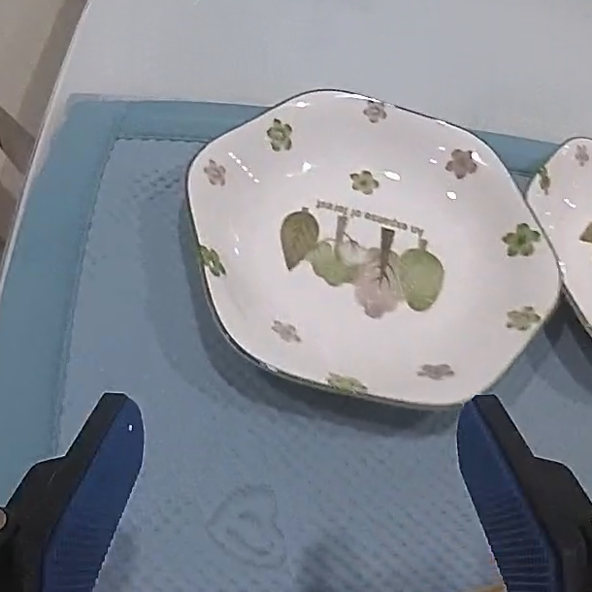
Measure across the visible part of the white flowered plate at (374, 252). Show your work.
Physical size ≈ 18.5 cm
Edge pixels: (188, 191), (553, 310)
Size in the image = √((553 - 188)² + (310 - 191)²) = 384 px
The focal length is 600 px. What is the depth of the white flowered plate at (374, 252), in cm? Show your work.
Depth = focal length × physical size / size in the image = 600 × 18.5 / 384 = 28.9 cm
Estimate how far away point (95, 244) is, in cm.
28.3
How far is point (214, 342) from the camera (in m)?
0.268
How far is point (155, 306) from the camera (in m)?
0.272
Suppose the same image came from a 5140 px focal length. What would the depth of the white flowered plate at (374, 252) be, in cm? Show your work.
Depth = focal length × physical size / size in the image = 5140 × 18.5 / 384 = 247.6 cm
